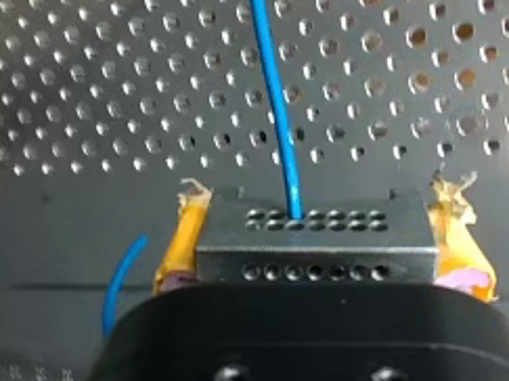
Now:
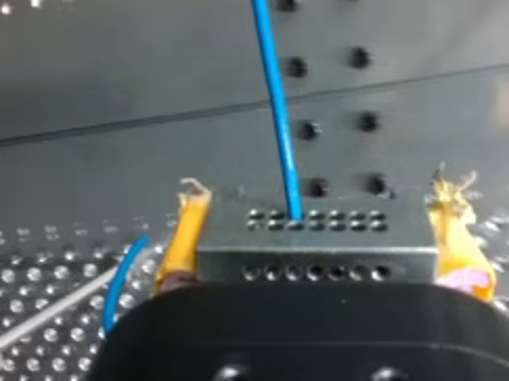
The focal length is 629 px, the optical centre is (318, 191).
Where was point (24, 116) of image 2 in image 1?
hidden
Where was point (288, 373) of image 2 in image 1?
on the gripper
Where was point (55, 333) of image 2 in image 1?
out of view
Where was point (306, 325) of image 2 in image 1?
on the gripper
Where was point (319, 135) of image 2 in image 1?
out of view
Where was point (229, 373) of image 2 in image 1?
on the gripper
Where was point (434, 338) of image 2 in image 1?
on the gripper
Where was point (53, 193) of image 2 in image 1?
hidden
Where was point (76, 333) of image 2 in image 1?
out of view
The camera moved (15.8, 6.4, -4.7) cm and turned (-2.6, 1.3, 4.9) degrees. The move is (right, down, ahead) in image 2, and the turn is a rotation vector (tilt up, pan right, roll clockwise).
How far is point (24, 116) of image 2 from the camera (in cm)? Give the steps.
Same point in image 1: hidden, so can't triangulate
Depth by eye ≈ 35.8 cm
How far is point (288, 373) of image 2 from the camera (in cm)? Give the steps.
Same point in image 1: it moves with the camera, so can't triangulate
Depth by eye ≈ 7.3 cm
